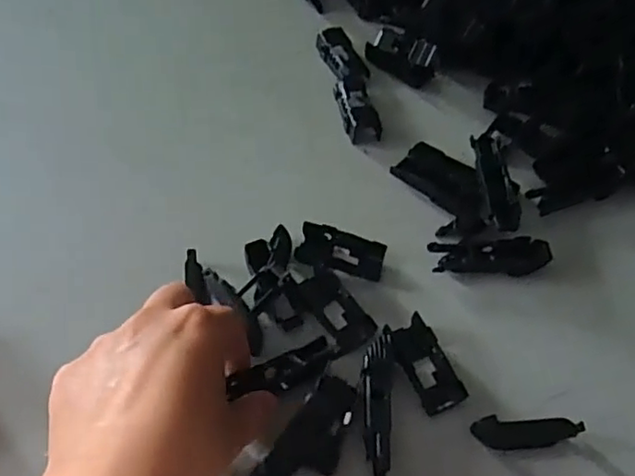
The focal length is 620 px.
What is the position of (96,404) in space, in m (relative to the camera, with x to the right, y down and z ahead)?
(-0.083, 0.062, 0.231)

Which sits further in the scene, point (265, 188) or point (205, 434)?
point (265, 188)

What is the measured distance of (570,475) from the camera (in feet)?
1.055

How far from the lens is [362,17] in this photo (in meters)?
0.530

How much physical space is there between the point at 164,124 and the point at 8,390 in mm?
227

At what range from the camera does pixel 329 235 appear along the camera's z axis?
384mm

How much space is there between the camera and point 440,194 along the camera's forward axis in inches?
16.20

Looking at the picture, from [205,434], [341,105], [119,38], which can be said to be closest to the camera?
[205,434]

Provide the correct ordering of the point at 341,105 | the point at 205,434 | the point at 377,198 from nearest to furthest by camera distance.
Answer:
1. the point at 205,434
2. the point at 377,198
3. the point at 341,105

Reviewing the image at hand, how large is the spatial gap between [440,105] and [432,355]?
0.696 feet

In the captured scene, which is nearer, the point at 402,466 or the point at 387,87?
the point at 402,466

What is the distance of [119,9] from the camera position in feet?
1.737

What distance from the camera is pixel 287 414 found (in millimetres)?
306

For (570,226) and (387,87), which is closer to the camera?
(570,226)

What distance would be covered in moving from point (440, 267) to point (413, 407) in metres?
0.091

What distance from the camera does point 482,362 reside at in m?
0.352

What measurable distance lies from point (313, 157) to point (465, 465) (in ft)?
0.742

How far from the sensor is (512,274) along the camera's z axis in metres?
0.389

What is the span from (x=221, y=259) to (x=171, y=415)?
16.1 centimetres

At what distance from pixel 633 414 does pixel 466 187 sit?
163mm

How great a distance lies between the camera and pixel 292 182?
0.432 meters

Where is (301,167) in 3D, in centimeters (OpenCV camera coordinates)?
(-1.1, -5.0, 43.7)

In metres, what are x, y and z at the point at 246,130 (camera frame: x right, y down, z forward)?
(-0.053, -0.080, 0.464)
